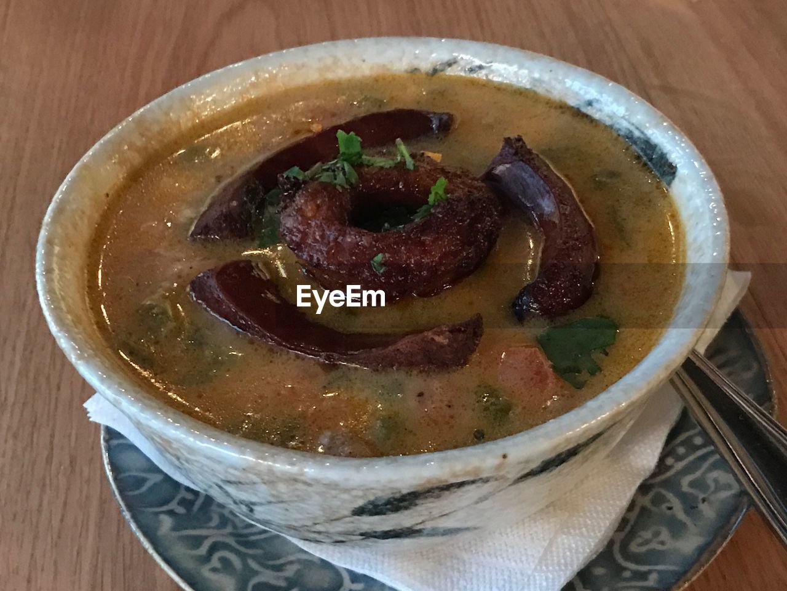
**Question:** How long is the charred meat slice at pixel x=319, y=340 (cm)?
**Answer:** My estimate is 7 centimetres.

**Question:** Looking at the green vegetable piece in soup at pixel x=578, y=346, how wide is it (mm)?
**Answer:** Just about 18 millimetres.

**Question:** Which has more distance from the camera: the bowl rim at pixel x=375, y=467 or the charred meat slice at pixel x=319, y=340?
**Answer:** Looks like the charred meat slice.

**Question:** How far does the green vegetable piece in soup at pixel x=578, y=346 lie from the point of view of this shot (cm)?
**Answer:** 26 centimetres from the camera.

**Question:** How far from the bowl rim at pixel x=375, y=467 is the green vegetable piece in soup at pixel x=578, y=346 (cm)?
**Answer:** 6 centimetres

